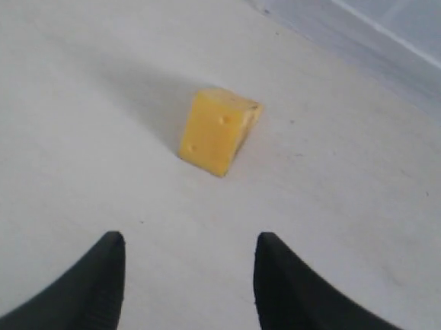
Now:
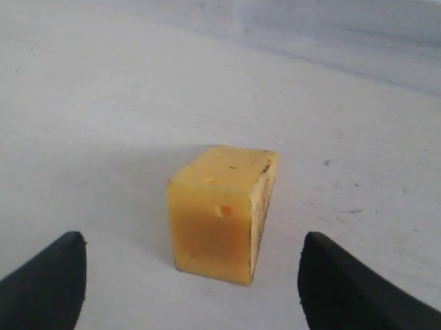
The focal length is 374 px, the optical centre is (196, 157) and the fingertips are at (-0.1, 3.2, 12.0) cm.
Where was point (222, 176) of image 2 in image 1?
[227, 100]
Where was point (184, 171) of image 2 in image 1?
[205, 89]
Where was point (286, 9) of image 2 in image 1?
[301, 6]
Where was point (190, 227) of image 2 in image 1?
[199, 127]
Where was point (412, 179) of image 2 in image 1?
[341, 147]
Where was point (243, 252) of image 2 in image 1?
[226, 151]
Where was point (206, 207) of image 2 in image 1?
[214, 115]
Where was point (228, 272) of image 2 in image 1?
[211, 164]
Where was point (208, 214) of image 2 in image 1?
[213, 120]
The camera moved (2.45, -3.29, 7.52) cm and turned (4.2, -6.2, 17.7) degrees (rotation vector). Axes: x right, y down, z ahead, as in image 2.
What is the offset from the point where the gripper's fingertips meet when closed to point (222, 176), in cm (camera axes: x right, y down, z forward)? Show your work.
Match in image 1: (227, 100)
Lens distortion: small
Corrected for the turn = (227, 100) rotated by (-4.2, 6.2, -17.7) degrees = (252, 114)
Disparity in y = 114 - 176 = -62 px
Pixels from centre = 114 - 157 = -43 px
Depth = (focal length * move down - pixels from centre * move ahead) / disparity = (374 * (-3.29) - (-43) * 7.52) / (-62) = (-1230.46 - (-323.36)) / (-62) = -907.1 / (-62) = 14.6 cm
Right of the camera = (x - centre x) * depth / focal length = (222 - 196) * 14.6 / 374 = 1.0 cm
Down from the camera = (y - centre y) * depth / focal length = (176 - 157) * 14.6 / 374 = 0.7 cm
Offset = (right, down, depth) - fingertips = (1.0, 0.7, 14.6) - (-0.1, 3.2, 12.0) = (1.1, -2.5, 2.6) cm
Between the fingers? no
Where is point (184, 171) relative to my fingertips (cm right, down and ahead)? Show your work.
Match in image 1: (205, 89)
Lens distortion: small
Corrected for the turn = (205, 89) rotated by (-4.2, 6.2, -17.7) degrees = (228, 111)
Disparity in y = 111 - 171 = -60 px
Pixels from centre = 111 - 157 = -46 px
Depth = (focal length * move down - pixels from centre * move ahead) / disparity = (374 * (-3.29) - (-46) * 7.52) / (-60) = (-1230.46 - (-345.92)) / (-60) = -884.54 / (-60) = 14.7 cm
Right of the camera = (x - centre x) * depth / focal length = (184 - 196) * 14.7 / 374 = -0.5 cm
Down from the camera = (y - centre y) * depth / focal length = (171 - 157) * 14.7 / 374 = 0.6 cm
Offset = (right, down, depth) - fingertips = (-0.5, 0.6, 14.7) - (-0.1, 3.2, 12.0) = (-0.4, -2.6, 2.7) cm
Between the fingers? no
